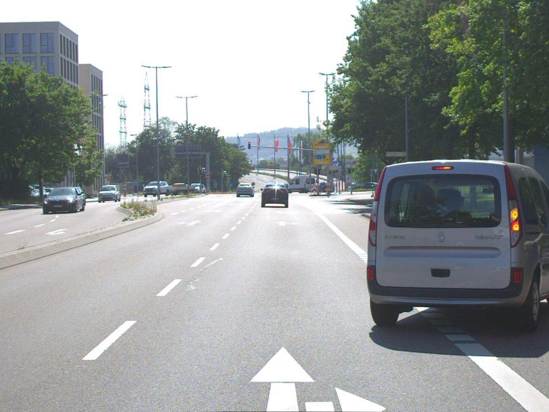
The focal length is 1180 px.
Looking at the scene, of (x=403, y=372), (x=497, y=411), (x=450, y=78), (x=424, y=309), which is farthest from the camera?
(x=450, y=78)

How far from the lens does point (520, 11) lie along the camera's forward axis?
101 ft

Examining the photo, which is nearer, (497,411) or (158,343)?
(497,411)

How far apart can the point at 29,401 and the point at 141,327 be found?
4.27 meters

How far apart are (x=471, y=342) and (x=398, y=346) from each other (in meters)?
0.80

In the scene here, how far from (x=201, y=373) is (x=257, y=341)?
1.88m

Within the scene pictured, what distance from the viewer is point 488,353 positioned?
1077cm

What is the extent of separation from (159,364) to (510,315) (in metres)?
4.01

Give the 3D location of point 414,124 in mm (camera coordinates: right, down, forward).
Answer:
(8236, -4769, 69242)

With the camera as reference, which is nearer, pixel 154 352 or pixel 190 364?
pixel 190 364

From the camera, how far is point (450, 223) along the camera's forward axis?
467 inches

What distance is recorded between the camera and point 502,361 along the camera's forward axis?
10224mm

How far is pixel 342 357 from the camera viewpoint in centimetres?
1043

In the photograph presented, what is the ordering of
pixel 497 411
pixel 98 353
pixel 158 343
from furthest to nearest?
1. pixel 158 343
2. pixel 98 353
3. pixel 497 411

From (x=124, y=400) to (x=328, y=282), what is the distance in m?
10.4

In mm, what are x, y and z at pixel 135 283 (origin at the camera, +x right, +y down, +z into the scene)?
(-2139, 1184, 18073)

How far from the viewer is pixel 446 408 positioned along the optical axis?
26.5ft

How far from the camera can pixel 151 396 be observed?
844 centimetres

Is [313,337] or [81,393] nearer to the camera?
[81,393]

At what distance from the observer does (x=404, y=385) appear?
894 cm

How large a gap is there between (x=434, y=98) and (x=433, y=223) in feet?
171

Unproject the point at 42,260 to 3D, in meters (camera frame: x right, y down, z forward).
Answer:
(-4.57, 1.08, 23.24)

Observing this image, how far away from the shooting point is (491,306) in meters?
11.6
